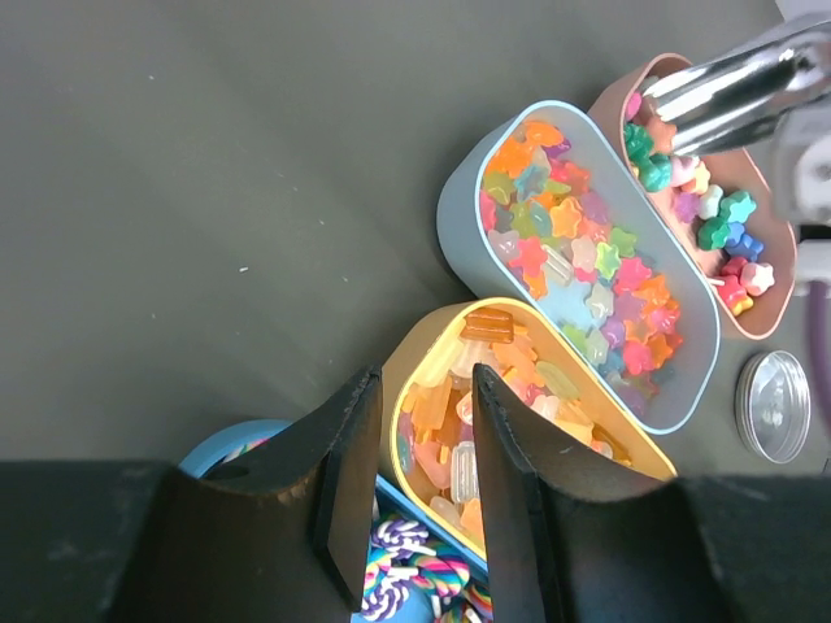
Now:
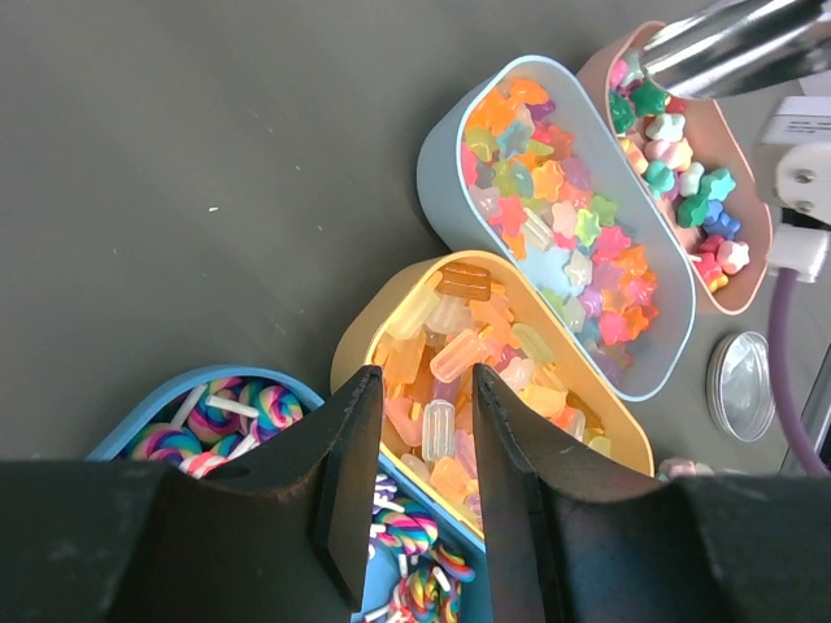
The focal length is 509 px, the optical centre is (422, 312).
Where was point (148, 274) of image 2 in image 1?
[185, 336]
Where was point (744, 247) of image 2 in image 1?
[768, 268]
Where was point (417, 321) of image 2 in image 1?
[443, 367]
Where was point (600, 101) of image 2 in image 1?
[615, 136]
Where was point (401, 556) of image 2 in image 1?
[435, 597]
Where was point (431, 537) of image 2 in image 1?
[463, 580]
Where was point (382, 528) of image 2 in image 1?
[415, 571]
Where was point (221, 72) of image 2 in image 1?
[247, 137]
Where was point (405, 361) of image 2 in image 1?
[432, 407]
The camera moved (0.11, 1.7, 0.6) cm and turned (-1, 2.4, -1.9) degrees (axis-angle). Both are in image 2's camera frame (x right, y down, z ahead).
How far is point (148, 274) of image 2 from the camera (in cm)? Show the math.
Same point in image 1: (185, 336)
Lens distortion: small
With the camera's turn undone = (185, 336) rotated by (1, -2.4, 1.9) degrees = (158, 319)
Parallax in y = 319 − 274 = 45 px
Pixels from centre = 319 − 312 = 7 px
Depth = (focal length × move down − pixels from centre × move ahead) ÷ parallax = (509 × 1.7 − 7 × 0.6) ÷ 45 = (865.3 − 4.2) ÷ 45 = 861.1 ÷ 45 = 19.1 cm
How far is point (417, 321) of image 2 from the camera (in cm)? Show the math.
Same point in image 1: (443, 367)
Lens distortion: small
With the camera's turn undone = (443, 367) rotated by (1, -2.4, 1.9) degrees = (420, 358)
Parallax in y = 358 − 321 = 37 px
Pixels from centre = 358 − 312 = 46 px
Depth = (focal length × move down − pixels from centre × move ahead) ÷ parallax = (509 × 1.7 − 46 × 0.6) ÷ 37 = (865.3 − 27.6) ÷ 37 = 837.7 ÷ 37 = 22.6 cm
